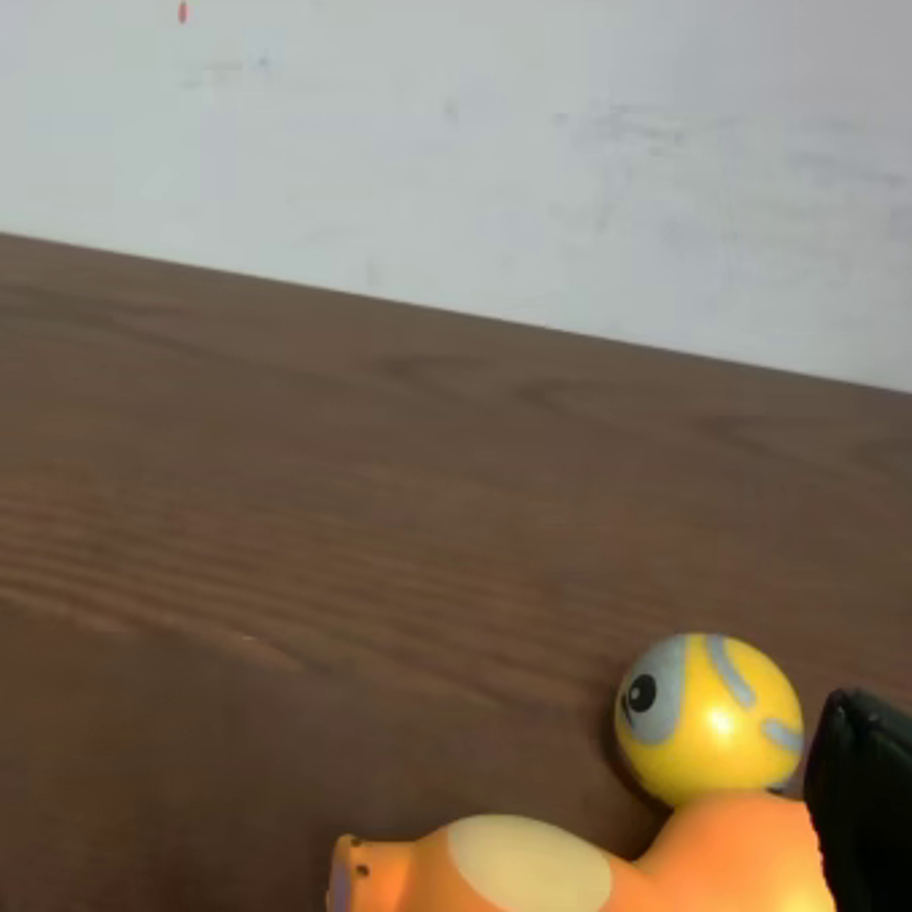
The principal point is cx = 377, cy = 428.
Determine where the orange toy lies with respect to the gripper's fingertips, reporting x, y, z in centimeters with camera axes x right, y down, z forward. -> (8.7, 7.2, 11.7)
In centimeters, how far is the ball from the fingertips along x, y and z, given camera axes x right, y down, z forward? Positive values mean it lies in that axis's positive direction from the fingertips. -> (10.0, 5.1, 16.9)
